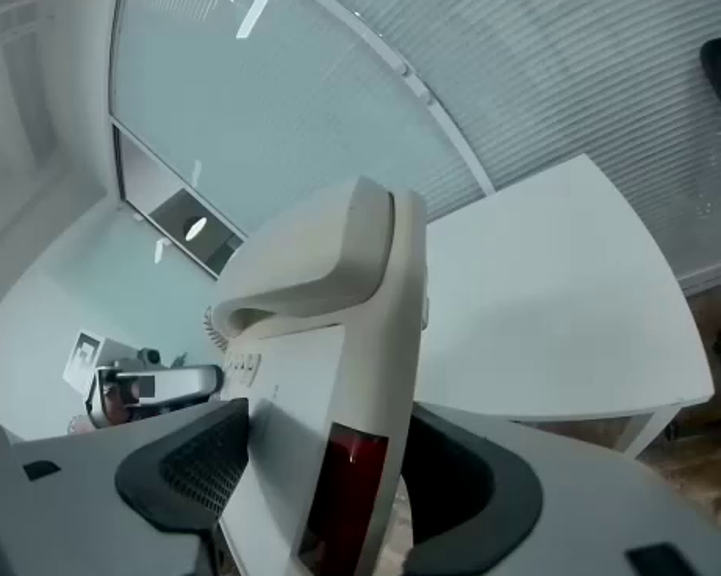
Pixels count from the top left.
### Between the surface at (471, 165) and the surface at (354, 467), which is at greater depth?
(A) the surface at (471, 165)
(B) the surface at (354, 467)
(A) the surface at (471, 165)

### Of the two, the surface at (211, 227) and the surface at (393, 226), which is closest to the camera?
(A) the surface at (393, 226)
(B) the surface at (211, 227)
(A) the surface at (393, 226)

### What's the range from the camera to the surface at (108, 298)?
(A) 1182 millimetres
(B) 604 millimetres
(A) 1182 millimetres

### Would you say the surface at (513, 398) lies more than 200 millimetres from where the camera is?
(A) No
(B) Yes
(B) Yes

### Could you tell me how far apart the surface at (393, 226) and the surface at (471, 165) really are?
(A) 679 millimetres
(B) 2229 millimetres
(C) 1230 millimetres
(A) 679 millimetres

